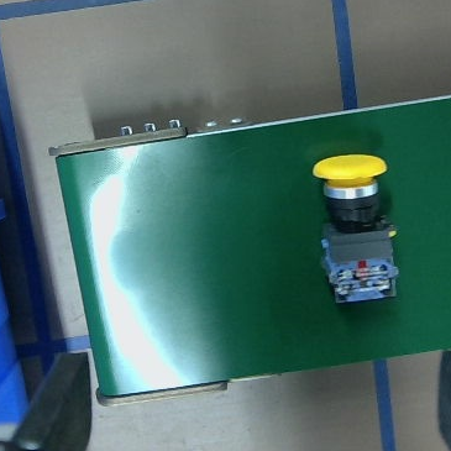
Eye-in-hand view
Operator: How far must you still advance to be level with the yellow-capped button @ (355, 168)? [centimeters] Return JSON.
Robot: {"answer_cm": 16.7}
